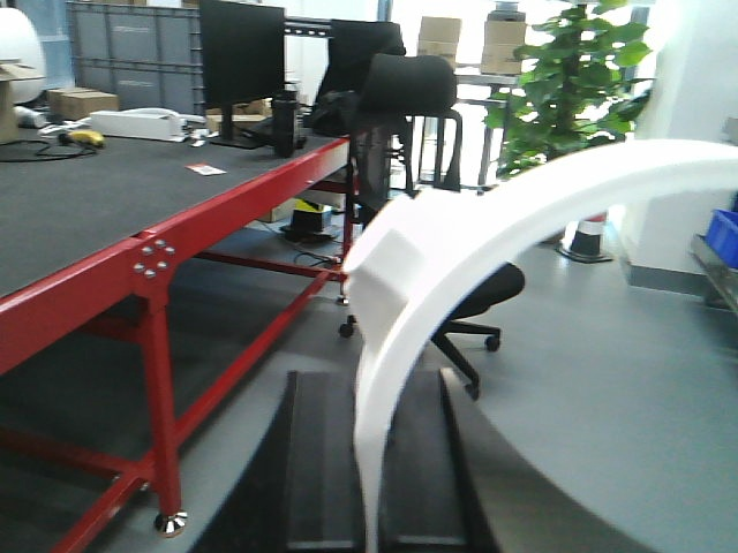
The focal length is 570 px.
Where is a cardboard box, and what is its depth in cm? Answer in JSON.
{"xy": [439, 35], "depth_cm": 318.1}
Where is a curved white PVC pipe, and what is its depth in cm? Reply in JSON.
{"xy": [434, 244], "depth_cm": 9.1}
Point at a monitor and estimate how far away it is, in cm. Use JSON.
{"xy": [242, 35], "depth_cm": 188.0}
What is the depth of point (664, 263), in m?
2.746
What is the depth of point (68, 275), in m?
0.980
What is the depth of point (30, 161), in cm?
168.8
